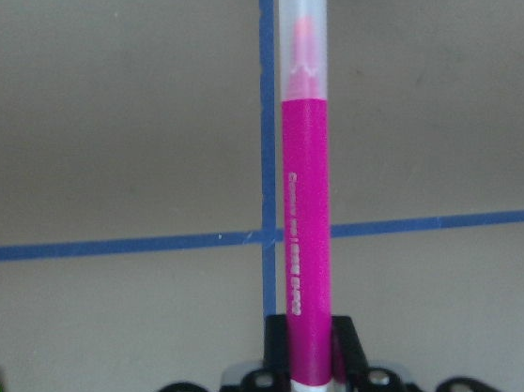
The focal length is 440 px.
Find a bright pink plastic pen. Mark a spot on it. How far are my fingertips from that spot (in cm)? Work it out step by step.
Where the fingertips would meet: at (308, 343), depth ≈ 16.0 cm
Bright pink plastic pen: at (302, 1), depth ≈ 13.8 cm
Forward = object depth − fingertip depth = 13.8 − 16.0 = -2.2 cm
Right of the fingertips ≈ -0.3 cm
Down from the fingertips ≈ -11.6 cm
Distance = √(forward² + right² + down²) = √((-2.2)² + (-0.3)² + (-11.6)²) = 11.8 cm
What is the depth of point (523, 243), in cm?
36.2
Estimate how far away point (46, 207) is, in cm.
28.1
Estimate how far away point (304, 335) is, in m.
0.140
